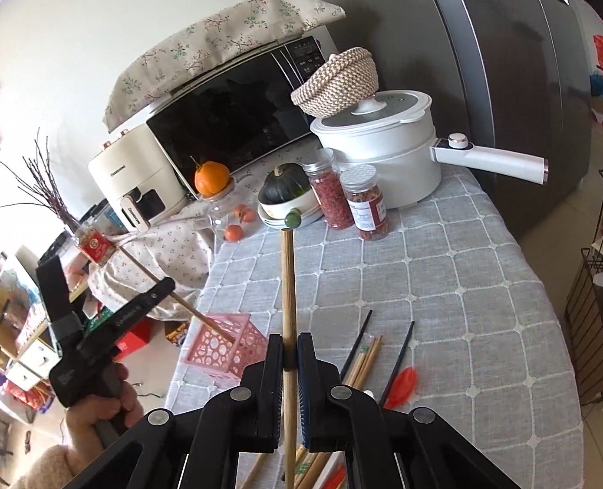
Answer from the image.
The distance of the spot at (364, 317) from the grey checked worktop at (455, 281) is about 141 mm.
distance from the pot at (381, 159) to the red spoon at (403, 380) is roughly 327 mm
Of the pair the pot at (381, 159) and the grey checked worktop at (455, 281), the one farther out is the pot.
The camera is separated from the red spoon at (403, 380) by 253 mm.
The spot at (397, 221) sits 457 mm from the camera.
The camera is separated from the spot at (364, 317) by 350 mm.
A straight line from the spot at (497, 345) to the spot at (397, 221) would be 277 mm long.
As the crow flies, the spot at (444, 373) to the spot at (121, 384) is 331 mm.
